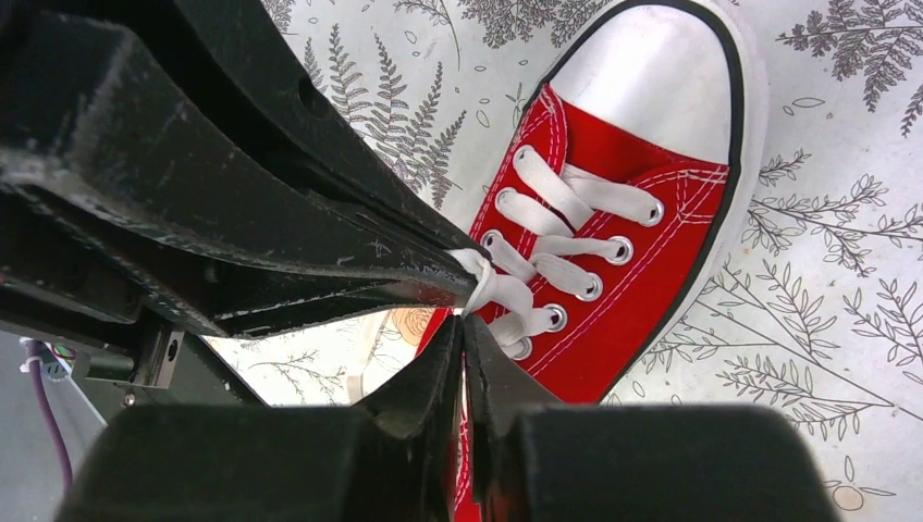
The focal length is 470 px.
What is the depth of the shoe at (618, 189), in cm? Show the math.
Real size ≈ 8.4 cm
Edges: (520, 125), (720, 256)
Size in pixels = √((720 − 520)² + (256 − 125)²) = 239 px
Distance from the camera = focal length × real size / size in pixels = 470 × 8.4 / 239 = 16.5 cm
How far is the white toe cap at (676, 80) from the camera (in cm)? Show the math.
Real size ≈ 5.1 cm
Edges: (587, 39), (730, 106)
Size in pixels = √((730 − 587)² + (106 − 39)²) = 158 px
Distance from the camera = focal length × real size / size in pixels = 470 × 5.1 / 158 = 15.2 cm
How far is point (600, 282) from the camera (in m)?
0.16
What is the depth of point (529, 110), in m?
0.17
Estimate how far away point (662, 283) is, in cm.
16.2
